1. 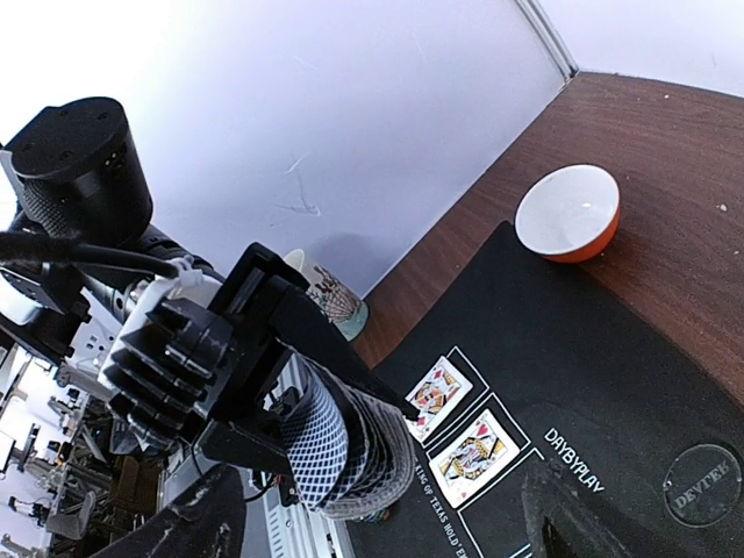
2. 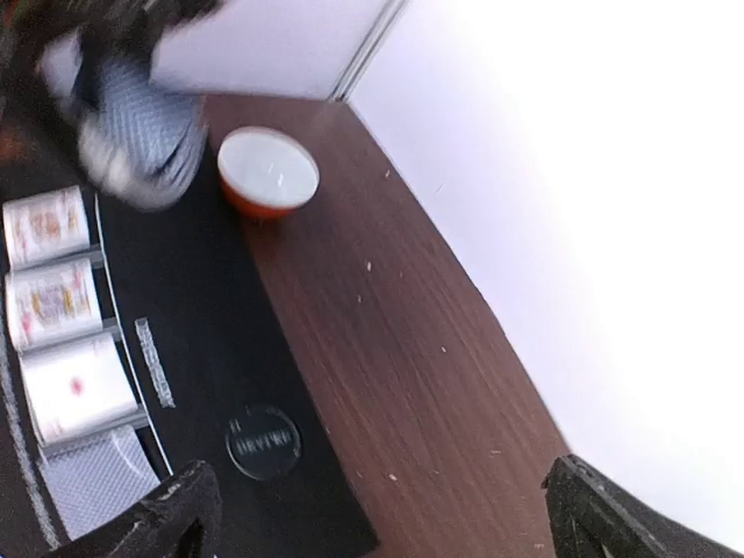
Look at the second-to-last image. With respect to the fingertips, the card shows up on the right side of the frame.
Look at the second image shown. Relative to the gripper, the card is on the left.
